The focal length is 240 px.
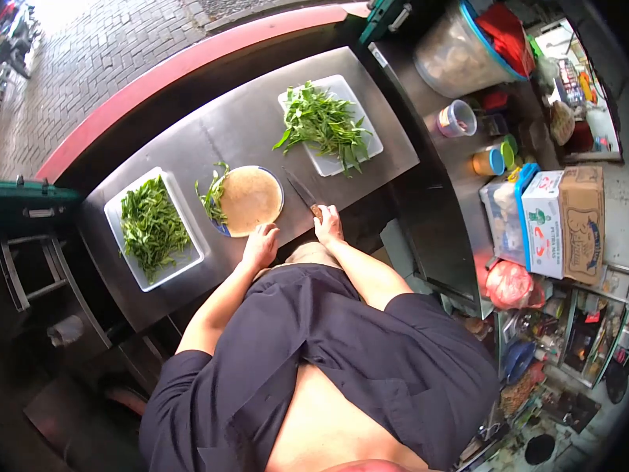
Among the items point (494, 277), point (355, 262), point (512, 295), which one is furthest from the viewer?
point (494, 277)

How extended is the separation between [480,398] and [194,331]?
46.8cm

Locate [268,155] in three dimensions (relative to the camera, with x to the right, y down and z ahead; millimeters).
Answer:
(-155, -278, 787)

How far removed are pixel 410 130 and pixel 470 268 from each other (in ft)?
2.505

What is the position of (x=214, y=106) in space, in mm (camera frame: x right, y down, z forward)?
(-342, -455, 704)

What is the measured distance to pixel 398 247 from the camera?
182.7 cm

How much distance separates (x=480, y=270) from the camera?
1.015m

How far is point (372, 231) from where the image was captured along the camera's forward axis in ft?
5.607

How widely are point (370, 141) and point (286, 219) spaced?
0.427 m

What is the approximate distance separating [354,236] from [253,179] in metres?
1.164

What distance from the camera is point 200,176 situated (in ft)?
2.442

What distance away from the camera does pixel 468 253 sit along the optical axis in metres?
1.050

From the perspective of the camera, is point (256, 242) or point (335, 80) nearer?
point (256, 242)

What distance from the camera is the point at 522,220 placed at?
72.6 centimetres

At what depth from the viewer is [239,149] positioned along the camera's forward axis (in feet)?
2.473

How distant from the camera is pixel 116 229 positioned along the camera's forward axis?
0.635 meters

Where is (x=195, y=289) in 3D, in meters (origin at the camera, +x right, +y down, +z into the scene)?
(-0.448, 0.203, 0.821)

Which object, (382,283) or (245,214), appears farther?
(245,214)

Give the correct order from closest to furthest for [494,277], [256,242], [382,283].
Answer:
[382,283], [256,242], [494,277]

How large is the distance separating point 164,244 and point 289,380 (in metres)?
0.716

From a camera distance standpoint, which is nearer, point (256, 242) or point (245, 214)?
point (256, 242)

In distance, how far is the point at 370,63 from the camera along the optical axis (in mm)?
807

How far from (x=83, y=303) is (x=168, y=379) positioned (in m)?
0.758
